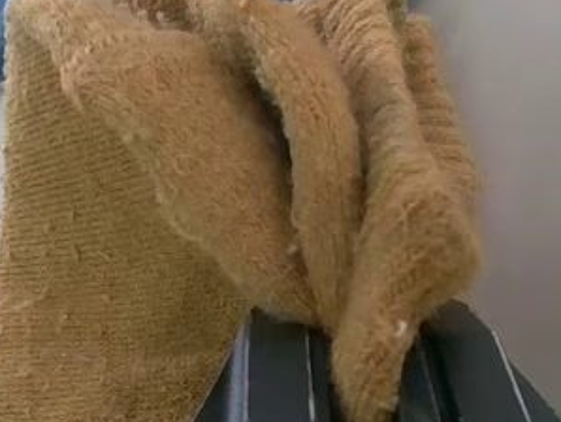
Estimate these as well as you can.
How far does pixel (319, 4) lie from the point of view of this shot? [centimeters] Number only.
9.8
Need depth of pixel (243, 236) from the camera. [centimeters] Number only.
8.1
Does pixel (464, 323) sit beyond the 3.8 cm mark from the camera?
yep
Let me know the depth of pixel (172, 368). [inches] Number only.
3.9
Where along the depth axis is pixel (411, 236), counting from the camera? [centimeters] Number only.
6.9
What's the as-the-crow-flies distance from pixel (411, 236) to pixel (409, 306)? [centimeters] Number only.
0.6
